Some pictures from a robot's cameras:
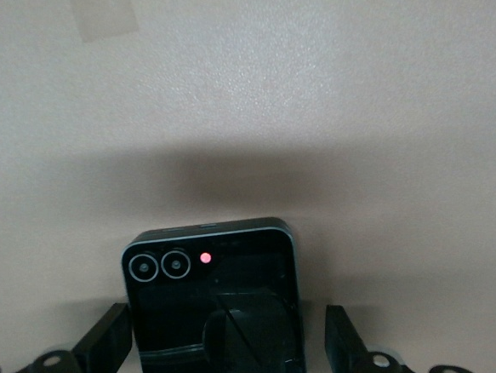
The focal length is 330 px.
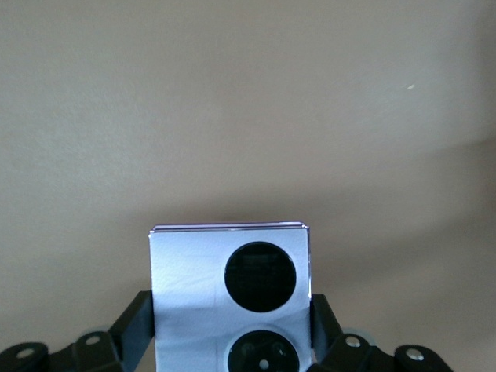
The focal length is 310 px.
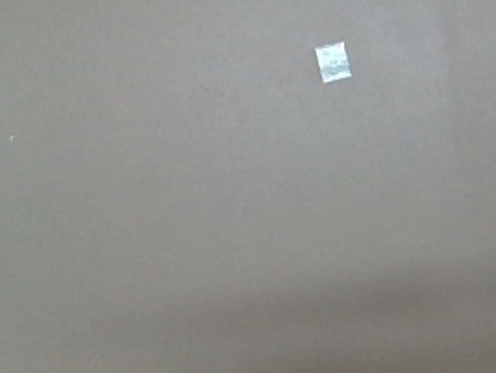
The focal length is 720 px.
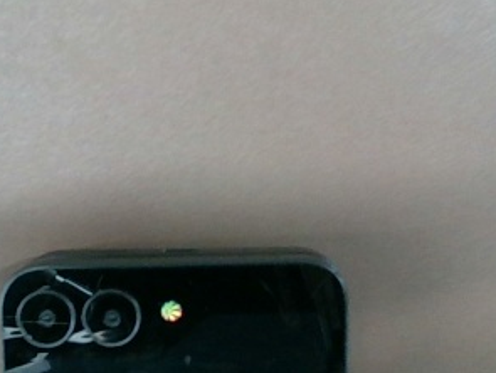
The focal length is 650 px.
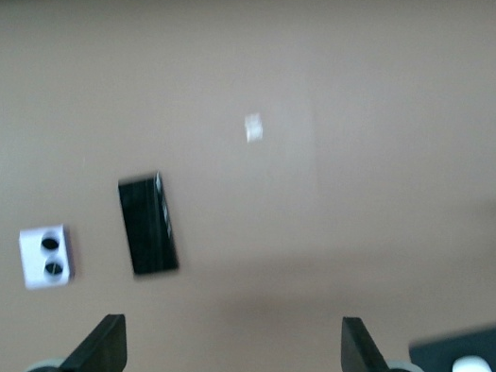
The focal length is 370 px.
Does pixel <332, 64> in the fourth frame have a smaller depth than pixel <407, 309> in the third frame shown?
Yes

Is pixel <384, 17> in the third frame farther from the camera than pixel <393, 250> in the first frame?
Yes

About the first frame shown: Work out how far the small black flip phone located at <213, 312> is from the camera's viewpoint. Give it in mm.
135 mm

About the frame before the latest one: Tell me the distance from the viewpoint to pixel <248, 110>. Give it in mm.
158 mm

